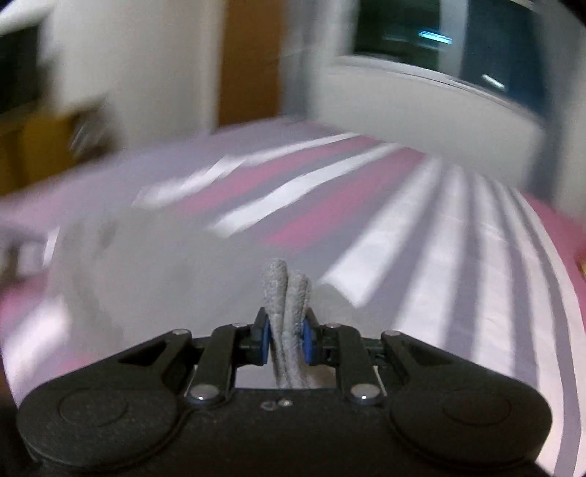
What's the distance to pixel column 455, row 122 from the camera position? Round it. Reply in plain English. Answer: That's 1.35m.
How far from the camera would you say pixel column 285, row 254 is? Round it. Reply in plain English. Answer: 0.36m, roughly.
Work out which of pixel column 464, row 93 and pixel column 97, row 338 is closer to the camera. Reply in plain English. Answer: Pixel column 97, row 338.
